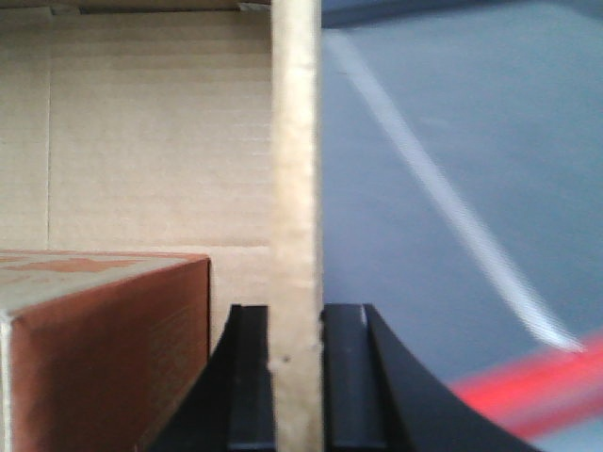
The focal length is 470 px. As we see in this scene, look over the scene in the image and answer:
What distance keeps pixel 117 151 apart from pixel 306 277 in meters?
0.225

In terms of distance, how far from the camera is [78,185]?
0.275m

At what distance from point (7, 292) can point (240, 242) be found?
0.146 metres

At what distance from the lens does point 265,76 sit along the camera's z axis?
10.84 inches

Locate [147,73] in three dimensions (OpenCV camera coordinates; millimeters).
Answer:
(-91, -82, 275)

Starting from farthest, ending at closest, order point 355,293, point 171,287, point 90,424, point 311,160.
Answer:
point 355,293, point 171,287, point 90,424, point 311,160

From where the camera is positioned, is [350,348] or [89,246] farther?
[89,246]

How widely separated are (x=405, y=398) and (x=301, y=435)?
0.019 m

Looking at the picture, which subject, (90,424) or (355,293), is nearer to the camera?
(90,424)

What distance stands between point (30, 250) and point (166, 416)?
123 millimetres

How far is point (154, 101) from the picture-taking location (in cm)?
27.5

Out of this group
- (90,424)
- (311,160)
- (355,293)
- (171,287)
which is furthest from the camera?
(355,293)

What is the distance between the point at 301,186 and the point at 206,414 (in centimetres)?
4.1

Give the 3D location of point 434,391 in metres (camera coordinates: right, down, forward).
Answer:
(0.022, 0.030, 0.077)

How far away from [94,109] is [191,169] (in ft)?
0.226

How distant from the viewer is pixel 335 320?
0.101 metres

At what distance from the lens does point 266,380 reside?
0.274 ft

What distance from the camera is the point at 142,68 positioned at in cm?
27.5

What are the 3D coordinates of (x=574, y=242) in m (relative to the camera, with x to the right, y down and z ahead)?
(0.371, 0.041, 0.637)

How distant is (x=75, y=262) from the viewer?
239 millimetres

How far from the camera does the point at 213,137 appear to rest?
27.3cm

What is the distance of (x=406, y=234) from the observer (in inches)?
24.86
